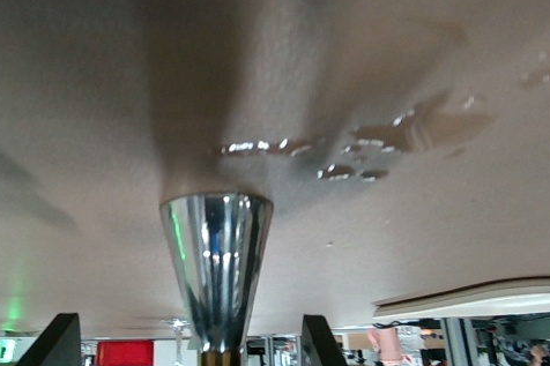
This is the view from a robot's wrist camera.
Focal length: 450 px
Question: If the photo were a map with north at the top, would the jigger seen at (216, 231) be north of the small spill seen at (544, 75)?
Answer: no

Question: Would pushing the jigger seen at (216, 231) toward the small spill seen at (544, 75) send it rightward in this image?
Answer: yes

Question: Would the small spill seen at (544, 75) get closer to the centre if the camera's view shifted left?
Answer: no

